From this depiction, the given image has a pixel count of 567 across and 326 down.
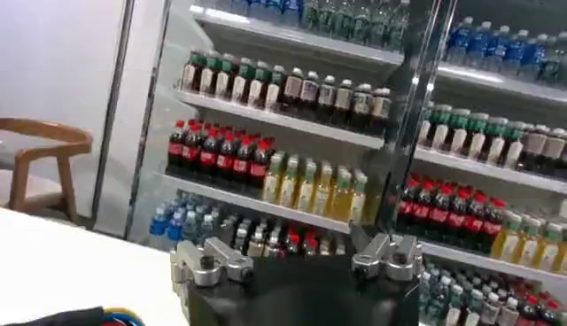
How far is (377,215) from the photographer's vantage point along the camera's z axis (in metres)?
1.088

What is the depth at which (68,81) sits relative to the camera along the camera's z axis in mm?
1859

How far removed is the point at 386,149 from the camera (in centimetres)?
113.4

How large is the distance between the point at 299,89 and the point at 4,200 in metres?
1.353

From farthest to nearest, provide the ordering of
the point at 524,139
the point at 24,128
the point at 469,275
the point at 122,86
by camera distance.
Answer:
the point at 122,86
the point at 24,128
the point at 469,275
the point at 524,139

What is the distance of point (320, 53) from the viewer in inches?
50.61

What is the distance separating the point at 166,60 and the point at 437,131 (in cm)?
117.0

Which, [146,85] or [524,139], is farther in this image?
[146,85]

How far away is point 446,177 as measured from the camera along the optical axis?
1448mm

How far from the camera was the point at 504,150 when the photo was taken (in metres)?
1.167

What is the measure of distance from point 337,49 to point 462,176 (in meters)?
0.890

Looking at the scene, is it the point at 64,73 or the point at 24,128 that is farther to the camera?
the point at 64,73

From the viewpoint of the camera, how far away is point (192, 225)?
1243 millimetres

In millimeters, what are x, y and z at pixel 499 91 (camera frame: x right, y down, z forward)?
(864, -313, 1181)

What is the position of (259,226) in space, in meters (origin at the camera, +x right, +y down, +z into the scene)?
(-0.129, 0.268, 1.368)

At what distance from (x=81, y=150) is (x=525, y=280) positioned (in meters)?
2.200

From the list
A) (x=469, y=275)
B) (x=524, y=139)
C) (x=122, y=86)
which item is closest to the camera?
(x=524, y=139)

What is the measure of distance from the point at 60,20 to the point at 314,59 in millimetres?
1648

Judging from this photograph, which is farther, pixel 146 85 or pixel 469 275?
pixel 146 85

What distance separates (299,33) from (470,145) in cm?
81.9

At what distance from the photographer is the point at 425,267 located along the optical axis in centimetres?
128.2

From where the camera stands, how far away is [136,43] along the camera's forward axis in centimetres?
178.5

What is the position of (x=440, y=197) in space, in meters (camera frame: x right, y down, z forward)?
(0.621, 0.118, 1.177)
